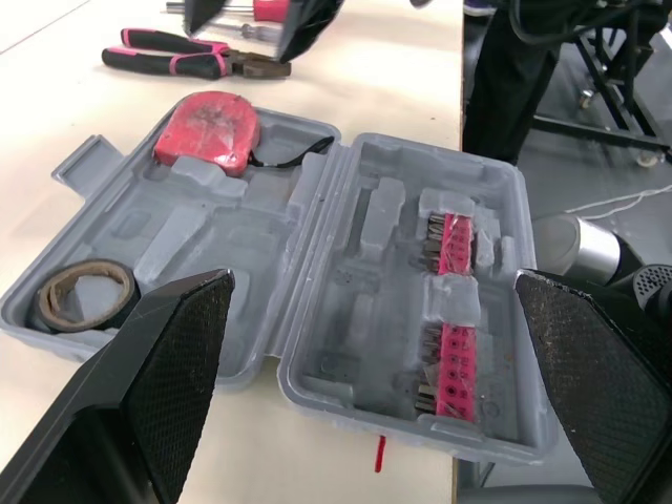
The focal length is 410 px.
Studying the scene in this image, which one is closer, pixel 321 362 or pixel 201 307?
pixel 201 307

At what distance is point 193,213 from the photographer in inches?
9.45

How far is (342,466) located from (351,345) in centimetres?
5.3

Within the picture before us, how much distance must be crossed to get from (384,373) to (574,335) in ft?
0.41

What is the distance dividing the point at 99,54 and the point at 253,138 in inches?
7.98

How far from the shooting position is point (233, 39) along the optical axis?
16.06 inches

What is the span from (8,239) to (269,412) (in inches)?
6.91

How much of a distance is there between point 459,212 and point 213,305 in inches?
7.86

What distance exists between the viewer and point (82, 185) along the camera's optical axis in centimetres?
22.8

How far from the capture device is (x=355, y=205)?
25.3 centimetres

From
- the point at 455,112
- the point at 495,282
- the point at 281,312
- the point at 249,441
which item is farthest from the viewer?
the point at 455,112

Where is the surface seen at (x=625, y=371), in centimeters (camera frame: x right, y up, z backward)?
(4.5, -1.9, -6.4)

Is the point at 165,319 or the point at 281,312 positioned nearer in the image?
the point at 165,319

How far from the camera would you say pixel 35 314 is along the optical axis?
188 millimetres

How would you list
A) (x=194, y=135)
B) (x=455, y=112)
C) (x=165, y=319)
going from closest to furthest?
(x=165, y=319) < (x=194, y=135) < (x=455, y=112)

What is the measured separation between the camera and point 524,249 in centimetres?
24.0

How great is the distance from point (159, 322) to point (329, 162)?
0.712 feet

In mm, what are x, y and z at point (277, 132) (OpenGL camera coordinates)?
(-44, 85, -298)

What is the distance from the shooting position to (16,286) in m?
0.19

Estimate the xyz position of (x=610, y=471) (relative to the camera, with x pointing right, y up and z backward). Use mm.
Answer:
(45, -37, -67)

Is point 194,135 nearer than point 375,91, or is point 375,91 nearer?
point 194,135

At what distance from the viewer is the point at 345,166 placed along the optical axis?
0.27m

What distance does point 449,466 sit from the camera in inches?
6.95
